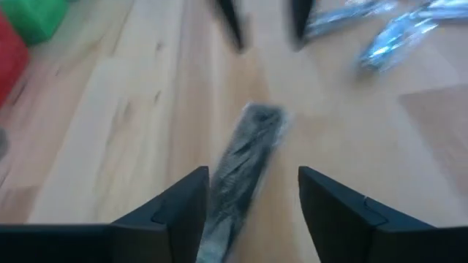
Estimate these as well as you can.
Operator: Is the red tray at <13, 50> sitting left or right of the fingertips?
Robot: Left.
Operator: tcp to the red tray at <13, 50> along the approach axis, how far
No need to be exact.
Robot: 7 inches along the approach axis.
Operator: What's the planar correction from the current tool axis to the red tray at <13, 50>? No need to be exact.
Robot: It's 10 inches to the left and 2 inches up in the gripper's frame.
